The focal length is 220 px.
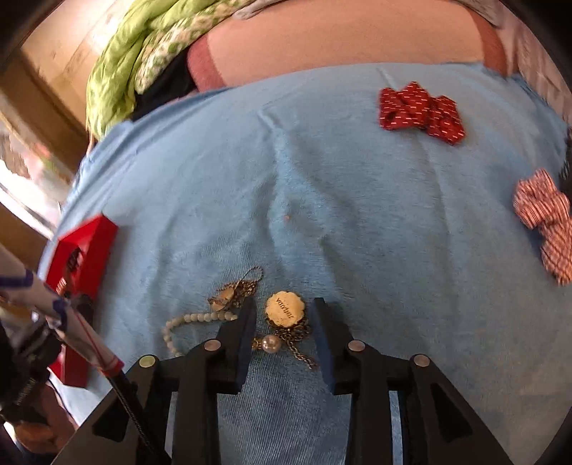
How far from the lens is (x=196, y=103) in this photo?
396mm

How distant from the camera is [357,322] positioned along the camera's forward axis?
0.380 ft

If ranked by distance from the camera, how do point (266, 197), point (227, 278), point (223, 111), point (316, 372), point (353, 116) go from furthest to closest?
point (223, 111) → point (353, 116) → point (266, 197) → point (227, 278) → point (316, 372)

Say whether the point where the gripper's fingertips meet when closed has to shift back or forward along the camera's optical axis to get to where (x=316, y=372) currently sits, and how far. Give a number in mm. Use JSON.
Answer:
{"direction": "back", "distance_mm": 21}

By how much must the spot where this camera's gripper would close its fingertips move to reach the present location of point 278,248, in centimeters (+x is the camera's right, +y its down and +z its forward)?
(-0.4, -3.6, 2.7)

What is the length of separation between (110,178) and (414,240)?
0.545 m

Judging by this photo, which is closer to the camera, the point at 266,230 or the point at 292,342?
the point at 292,342

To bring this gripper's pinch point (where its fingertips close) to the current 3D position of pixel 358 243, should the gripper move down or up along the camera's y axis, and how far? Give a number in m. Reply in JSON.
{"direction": "up", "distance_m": 0.039}

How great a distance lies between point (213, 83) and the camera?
16.05 inches

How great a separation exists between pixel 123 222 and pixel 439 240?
1.186 ft

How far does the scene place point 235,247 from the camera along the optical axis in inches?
6.65

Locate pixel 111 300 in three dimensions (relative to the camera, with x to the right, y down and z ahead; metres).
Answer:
(-0.197, 0.062, 0.192)

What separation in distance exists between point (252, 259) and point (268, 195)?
5.9cm

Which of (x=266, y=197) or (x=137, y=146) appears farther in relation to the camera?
(x=137, y=146)

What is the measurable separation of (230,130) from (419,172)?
24.1 centimetres

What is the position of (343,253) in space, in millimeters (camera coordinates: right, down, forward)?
(40, 4, 139)

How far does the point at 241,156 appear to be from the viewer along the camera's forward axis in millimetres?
224

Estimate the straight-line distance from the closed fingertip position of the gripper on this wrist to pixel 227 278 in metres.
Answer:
0.052

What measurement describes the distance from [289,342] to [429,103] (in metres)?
0.231

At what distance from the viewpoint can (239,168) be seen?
215 millimetres

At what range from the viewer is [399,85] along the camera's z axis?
215 millimetres

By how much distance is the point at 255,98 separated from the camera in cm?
30.1

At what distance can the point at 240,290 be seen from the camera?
149 mm

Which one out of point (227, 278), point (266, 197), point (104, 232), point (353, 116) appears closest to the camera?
point (227, 278)

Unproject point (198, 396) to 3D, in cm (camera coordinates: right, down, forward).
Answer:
(-2.5, 4.5, 5.2)

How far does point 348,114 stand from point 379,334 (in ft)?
0.731
